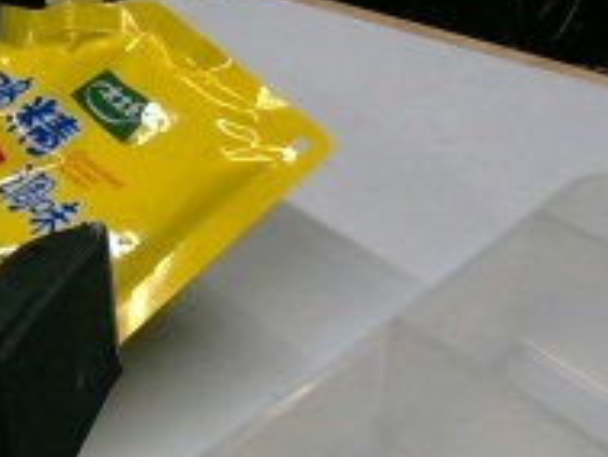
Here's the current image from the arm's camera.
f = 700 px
The depth of the pouch at pixel x=20, y=175 is 0.257 metres.
The scene depth at the spot at x=146, y=391 is 0.267 metres.
The scene depth at the spot at x=188, y=217 is 0.244 metres.
In camera coordinates, the spot at x=455, y=139 has a depth of 0.406 metres.
The depth of the spot at x=24, y=162 minus the depth of the spot at x=101, y=336 comes out to 0.167 metres.
